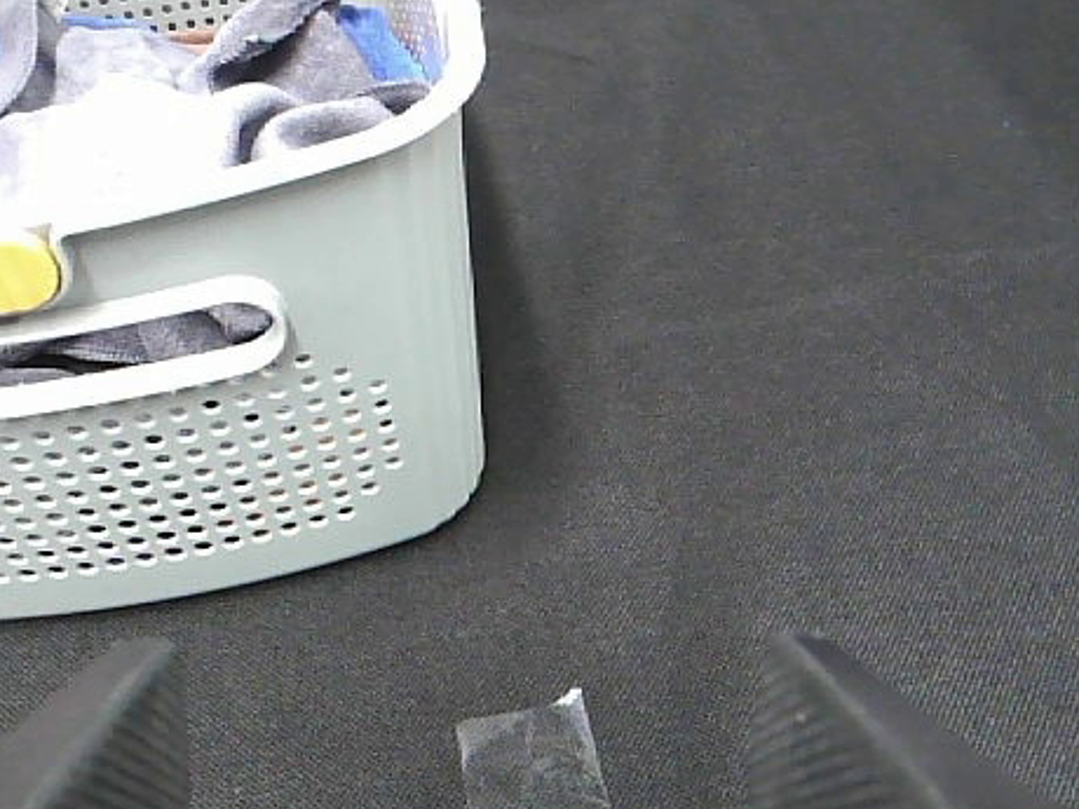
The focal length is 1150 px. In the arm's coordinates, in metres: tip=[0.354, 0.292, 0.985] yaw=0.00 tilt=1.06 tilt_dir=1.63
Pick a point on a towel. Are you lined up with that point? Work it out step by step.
Towel: pixel (130, 127)
Going straight down, the gripper lands: below the image
Gap right in the image ≈ -0.134 m
Gap up in the image ≈ 0.304 m
Image right, in the arm's axes = (cos(yaw), sin(yaw)) = (cos(0.00), sin(0.00)) = (1.000, 0.000)
Image up, in the arm's axes = (-sin(yaw), cos(yaw)) = (0.000, 1.000)
Move = gap right · image right + gap up · image up = -0.134 · (1.000, 0.000) + 0.304 · (0.000, 1.000) = (-0.134, 0.304) m
Goal = tip + move = (0.354, 0.292) + (-0.134, 0.304) = (0.220, 0.596) m
Distance to move = √((-0.134)² + 0.304²) = 0.332 m
Lined up (within 0.02 m)? 0.332 ≥ 0.02, so no
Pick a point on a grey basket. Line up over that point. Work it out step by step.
Grey basket: pixel (191, 493)
Going straight down, the gripper lands: below the image
Gap right in the image ≈ -0.103 m
Gap up in the image ≈ 0.169 m
Image right, in the arm's axes = (cos(yaw), sin(yaw)) = (cos(0.00), sin(0.00)) = (1.000, 0.000)
Image up, in the arm's axes = (-sin(yaw), cos(yaw)) = (0.000, 1.000)
Move = gap right · image right + gap up · image up = -0.103 · (1.000, 0.000) + 0.169 · (0.000, 1.000) = (-0.103, 0.169) m
Goal = tip + move = (0.354, 0.292) + (-0.103, 0.169) = (0.251, 0.461) m
Distance to move = √((-0.103)² + 0.169²) = 0.198 m
Lined up before moving (within 0.02 m)? 0.198 ≥ 0.02, so no
